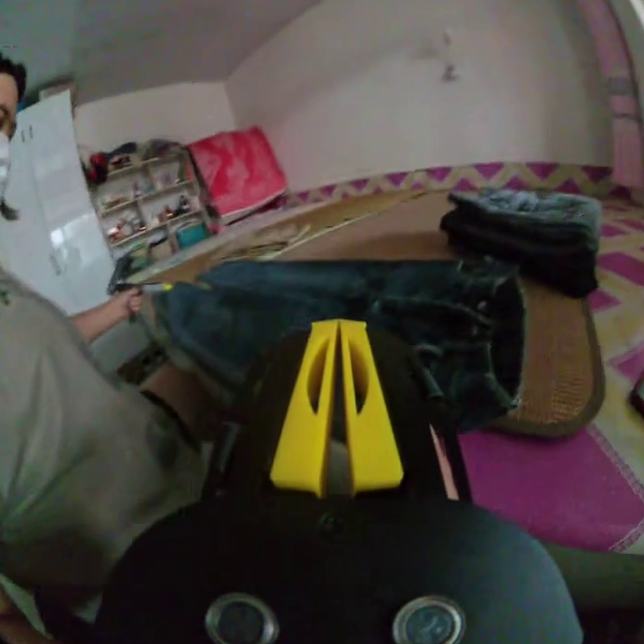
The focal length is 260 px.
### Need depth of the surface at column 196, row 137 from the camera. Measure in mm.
around 2632 millimetres

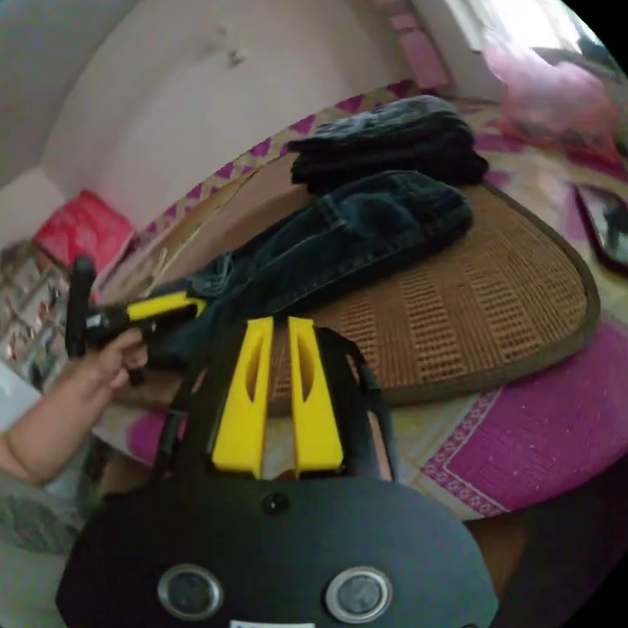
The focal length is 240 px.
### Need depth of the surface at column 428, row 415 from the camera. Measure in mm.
around 164 millimetres

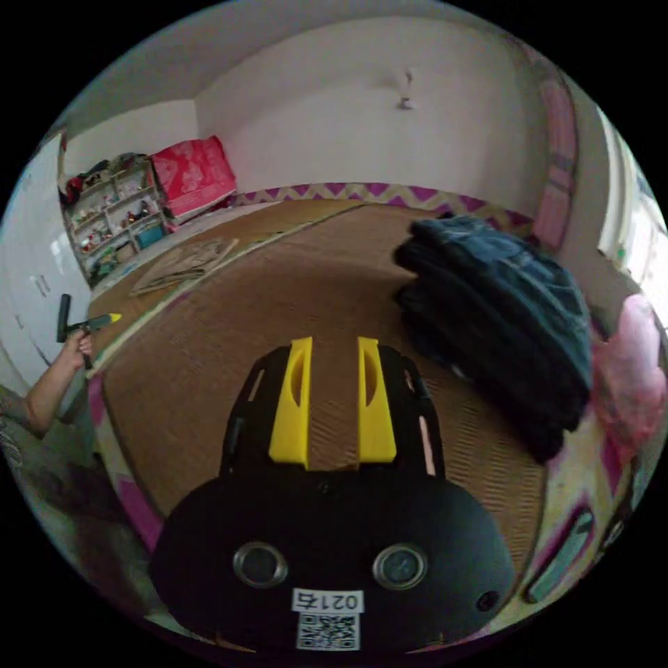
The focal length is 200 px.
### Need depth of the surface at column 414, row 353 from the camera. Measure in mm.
around 321 millimetres

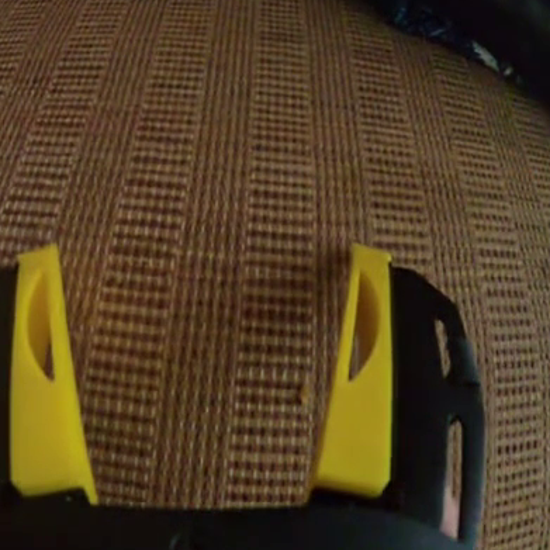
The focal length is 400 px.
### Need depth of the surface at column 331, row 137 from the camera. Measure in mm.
around 208 millimetres

